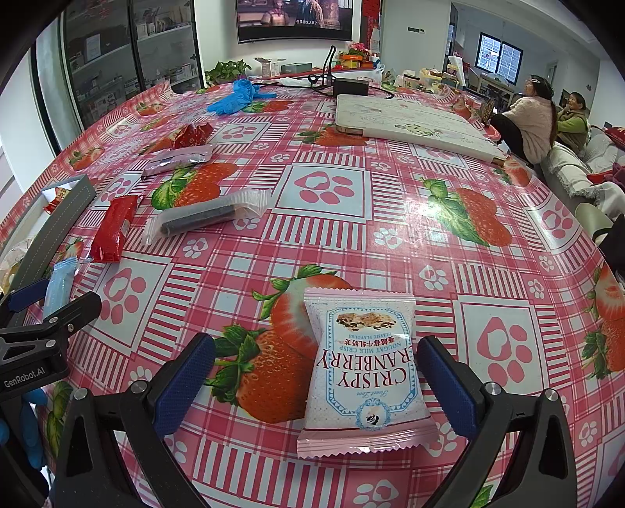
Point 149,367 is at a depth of 4 inches.
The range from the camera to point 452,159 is 9 inches.
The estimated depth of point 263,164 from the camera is 8 inches.
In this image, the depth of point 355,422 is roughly 3 inches.
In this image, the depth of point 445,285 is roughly 5 inches.
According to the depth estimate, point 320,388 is 3 inches from the camera.
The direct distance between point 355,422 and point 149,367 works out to 4 inches.
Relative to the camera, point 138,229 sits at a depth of 6 inches.
